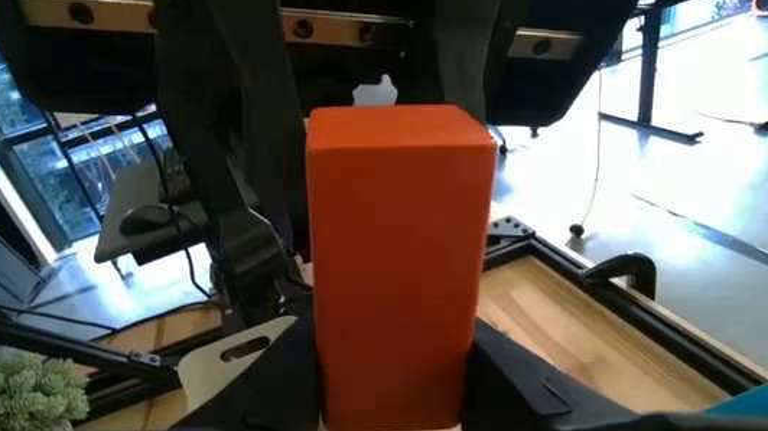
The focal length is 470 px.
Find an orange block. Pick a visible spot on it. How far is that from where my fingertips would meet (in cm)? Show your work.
Where the fingertips would meet: pixel (382, 334), depth ≈ 10.9 cm
Orange block: pixel (402, 159), depth ≈ 7.2 cm
Forward = object depth - fingertip depth = 7.2 - 10.9 = -3.7 cm
Right of the fingertips ≈ -0.1 cm
Down from the fingertips ≈ -3.3 cm
Straight-line distance = sqrt(forward^2 + right^2 + down^2) = sqrt((-3.7)^2 + (-0.1)^2 + (-3.3)^2) = 5.0 cm
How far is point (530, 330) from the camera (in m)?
0.52
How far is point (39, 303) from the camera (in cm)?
295.0
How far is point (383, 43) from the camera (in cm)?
15.0
